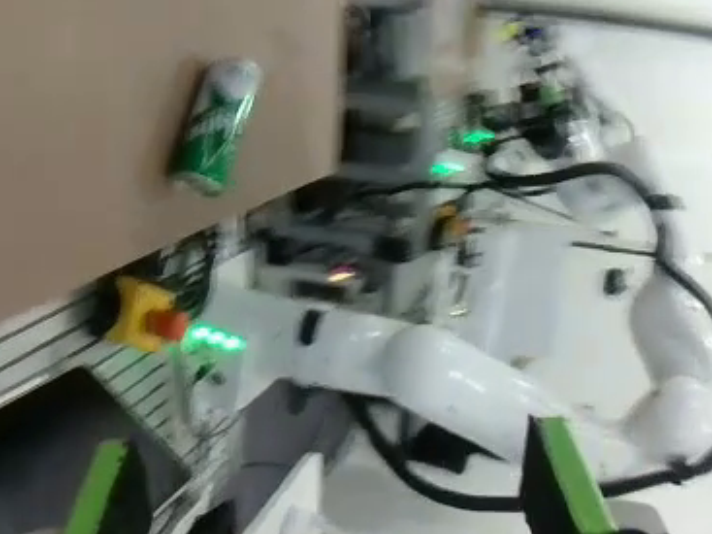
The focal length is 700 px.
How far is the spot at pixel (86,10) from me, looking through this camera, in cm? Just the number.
48.6
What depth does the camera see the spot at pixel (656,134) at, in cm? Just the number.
416.6
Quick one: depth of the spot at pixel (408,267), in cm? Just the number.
287.9
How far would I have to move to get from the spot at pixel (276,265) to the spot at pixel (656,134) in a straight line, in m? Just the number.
2.615
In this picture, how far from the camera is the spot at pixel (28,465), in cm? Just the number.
59.6
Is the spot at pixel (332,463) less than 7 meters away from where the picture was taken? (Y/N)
Y
